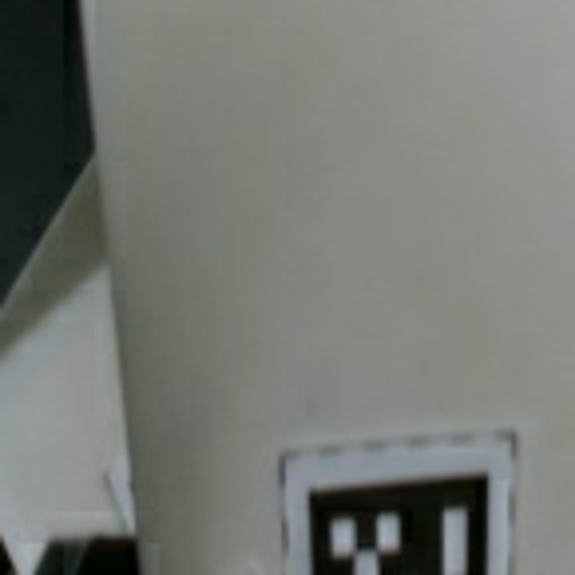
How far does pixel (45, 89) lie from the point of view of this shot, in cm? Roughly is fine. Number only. 23
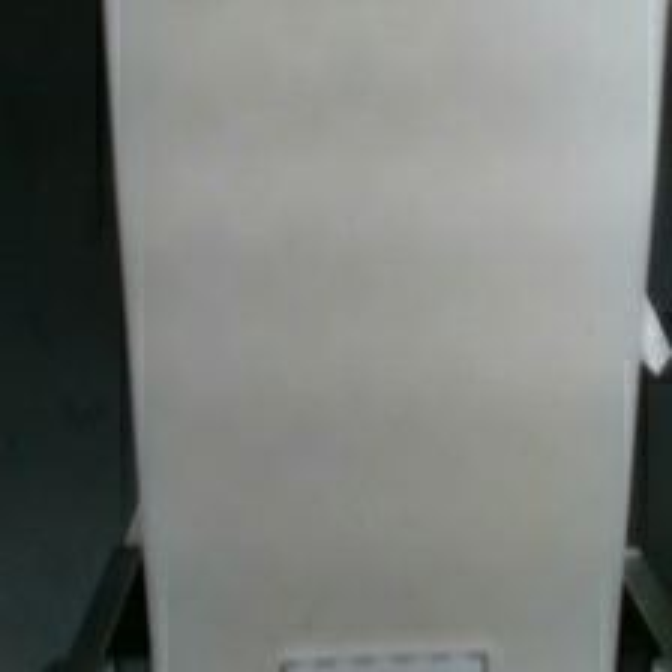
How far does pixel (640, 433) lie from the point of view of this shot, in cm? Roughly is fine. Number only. 25
